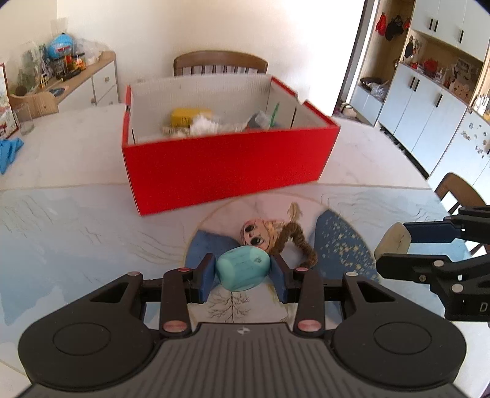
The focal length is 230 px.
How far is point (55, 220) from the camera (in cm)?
24.7
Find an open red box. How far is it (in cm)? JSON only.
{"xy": [227, 170], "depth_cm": 26.9}
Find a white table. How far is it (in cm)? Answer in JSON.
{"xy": [61, 147], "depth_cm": 35.7}
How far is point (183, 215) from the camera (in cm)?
28.6
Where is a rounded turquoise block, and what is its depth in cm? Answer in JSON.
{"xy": [243, 268], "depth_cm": 13.4}
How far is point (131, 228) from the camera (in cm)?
26.2
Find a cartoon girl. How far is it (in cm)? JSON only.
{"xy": [266, 236], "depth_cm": 24.6}
